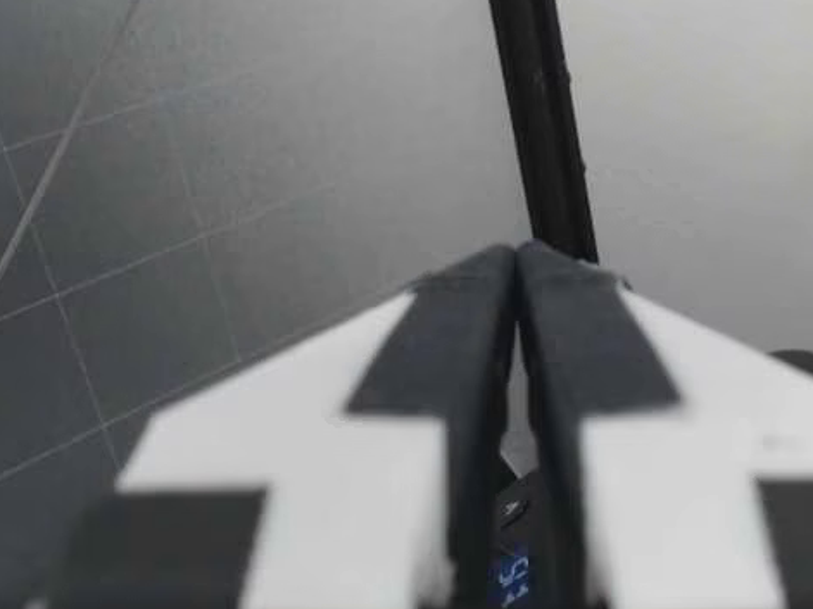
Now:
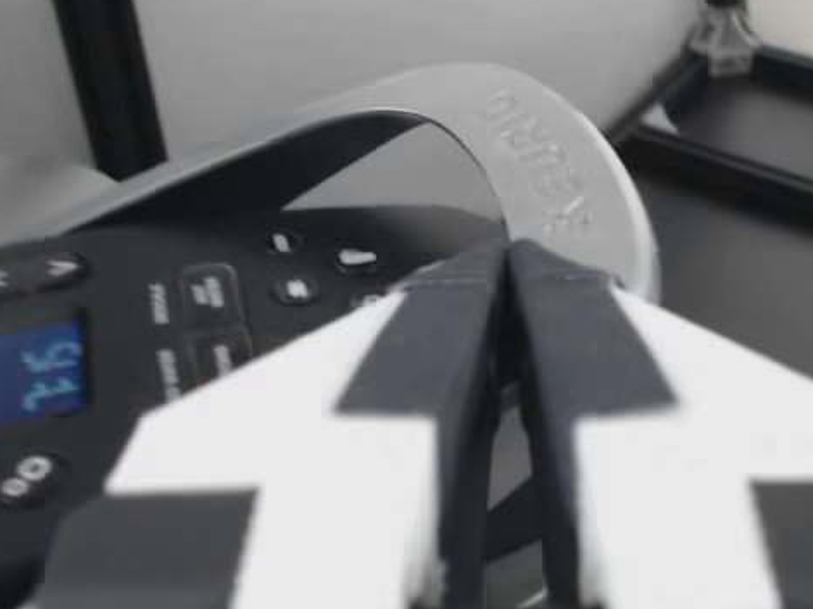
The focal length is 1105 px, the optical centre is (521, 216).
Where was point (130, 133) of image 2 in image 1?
hidden
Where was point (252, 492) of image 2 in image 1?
on the gripper
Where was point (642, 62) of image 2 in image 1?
out of view
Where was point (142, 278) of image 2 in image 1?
hidden
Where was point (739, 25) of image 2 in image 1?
out of view
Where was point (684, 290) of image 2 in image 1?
out of view
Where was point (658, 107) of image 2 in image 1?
out of view
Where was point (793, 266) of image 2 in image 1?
out of view
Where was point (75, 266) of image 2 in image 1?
hidden
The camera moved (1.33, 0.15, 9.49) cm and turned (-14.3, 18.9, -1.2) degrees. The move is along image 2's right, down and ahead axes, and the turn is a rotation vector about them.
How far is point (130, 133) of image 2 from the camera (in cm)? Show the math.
Match in image 1: hidden, so can't triangulate
Depth ≈ 39.5 cm
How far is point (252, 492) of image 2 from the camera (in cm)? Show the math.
Match in image 1: it moves with the camera, so can't triangulate
Depth ≈ 6.0 cm
